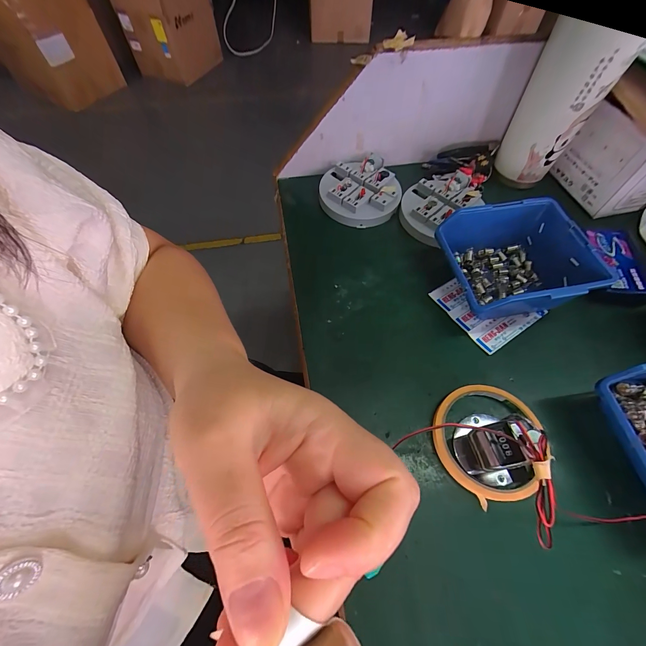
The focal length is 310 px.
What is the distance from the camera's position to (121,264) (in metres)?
0.229

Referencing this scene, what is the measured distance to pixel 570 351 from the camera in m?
0.303

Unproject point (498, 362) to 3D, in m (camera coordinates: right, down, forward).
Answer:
(0.169, 0.038, 0.296)

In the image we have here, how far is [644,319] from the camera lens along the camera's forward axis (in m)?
0.319

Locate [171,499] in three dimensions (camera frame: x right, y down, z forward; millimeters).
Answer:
(-129, 150, 261)

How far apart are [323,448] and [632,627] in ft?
0.883

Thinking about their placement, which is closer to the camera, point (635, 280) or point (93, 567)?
point (93, 567)

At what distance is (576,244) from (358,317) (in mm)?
219

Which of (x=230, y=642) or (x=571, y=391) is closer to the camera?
(x=230, y=642)

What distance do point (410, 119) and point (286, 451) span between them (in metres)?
0.464

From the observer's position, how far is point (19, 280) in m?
0.163

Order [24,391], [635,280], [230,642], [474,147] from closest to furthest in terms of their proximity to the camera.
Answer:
1. [230,642]
2. [24,391]
3. [635,280]
4. [474,147]

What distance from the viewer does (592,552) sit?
0.222m

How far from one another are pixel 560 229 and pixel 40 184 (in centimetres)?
41.8

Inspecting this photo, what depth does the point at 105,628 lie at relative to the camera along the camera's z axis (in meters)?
0.164

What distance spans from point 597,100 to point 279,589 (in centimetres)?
49.1

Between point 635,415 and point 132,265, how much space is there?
387 mm

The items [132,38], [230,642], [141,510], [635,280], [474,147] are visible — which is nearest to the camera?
[230,642]

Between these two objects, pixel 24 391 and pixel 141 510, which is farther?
pixel 141 510

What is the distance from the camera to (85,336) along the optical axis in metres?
0.193

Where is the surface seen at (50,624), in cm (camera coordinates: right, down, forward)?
(-13.4, 14.8, 15.1)

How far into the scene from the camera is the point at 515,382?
0.938ft

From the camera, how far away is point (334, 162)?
406mm
